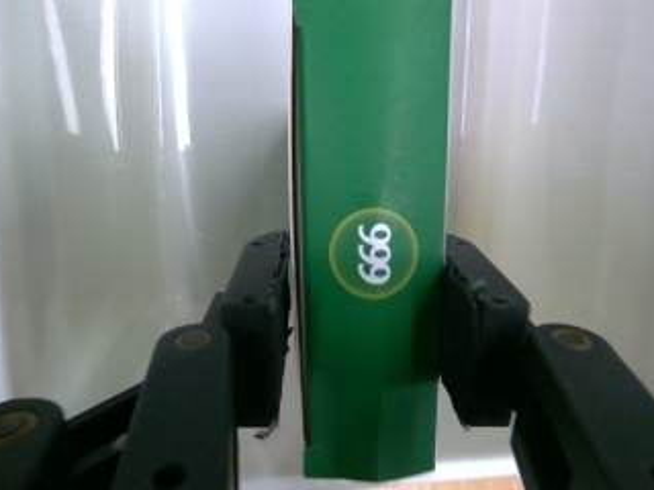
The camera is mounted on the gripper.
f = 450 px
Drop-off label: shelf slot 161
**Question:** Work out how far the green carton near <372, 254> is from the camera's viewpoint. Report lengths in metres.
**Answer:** Relative to the camera, the green carton near <372, 254> sits at a depth of 0.083 m.

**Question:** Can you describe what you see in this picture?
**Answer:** A black two-fingered gripper has a green box with a round yellow-edged logo between its fingers, in front of a glossy whitish surface.

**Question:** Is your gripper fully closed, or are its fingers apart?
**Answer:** Fingers apart, around an object

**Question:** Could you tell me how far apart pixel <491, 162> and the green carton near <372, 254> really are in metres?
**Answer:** The estimated distance from the green carton near <372, 254> to pixel <491, 162> is 0.172 m.

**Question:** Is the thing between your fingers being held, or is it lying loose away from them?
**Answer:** It is positioned between the fingers and appears to be held by them.

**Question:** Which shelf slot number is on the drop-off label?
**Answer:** The drop-off label says shelf slot 161.

